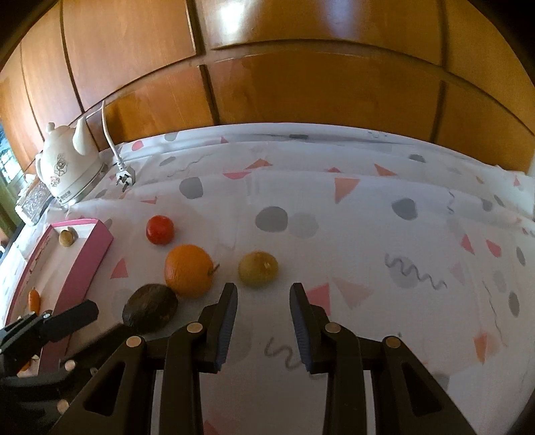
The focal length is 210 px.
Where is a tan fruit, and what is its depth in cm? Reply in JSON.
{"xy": [259, 268], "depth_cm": 14.1}
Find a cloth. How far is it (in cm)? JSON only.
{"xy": [411, 240], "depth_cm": 15.5}
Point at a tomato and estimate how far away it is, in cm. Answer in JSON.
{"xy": [160, 228], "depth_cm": 17.5}
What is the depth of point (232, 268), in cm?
16.3
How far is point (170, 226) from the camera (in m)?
0.181
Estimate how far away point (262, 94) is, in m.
0.269
